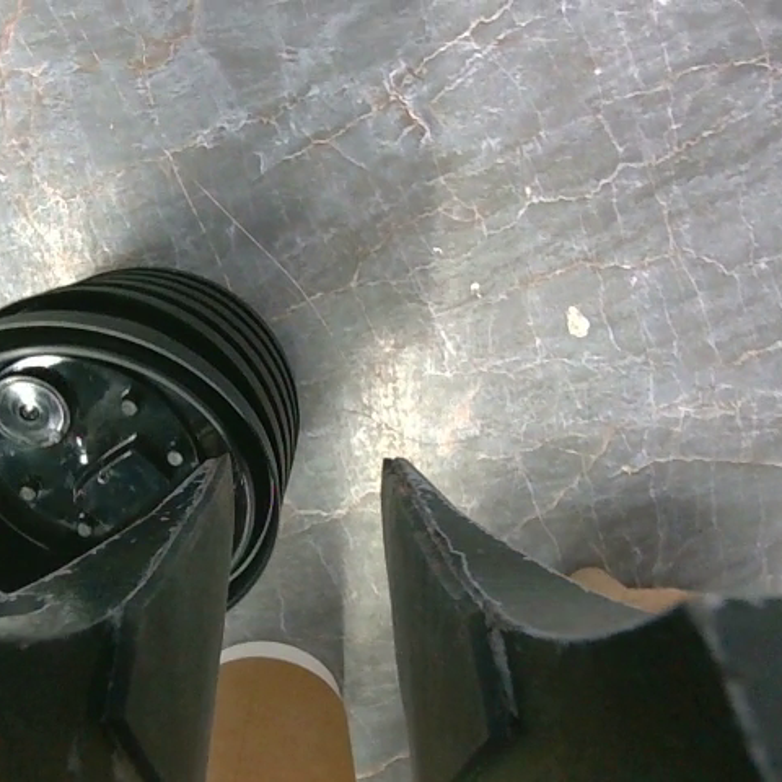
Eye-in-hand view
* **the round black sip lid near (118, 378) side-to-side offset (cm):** left by 4
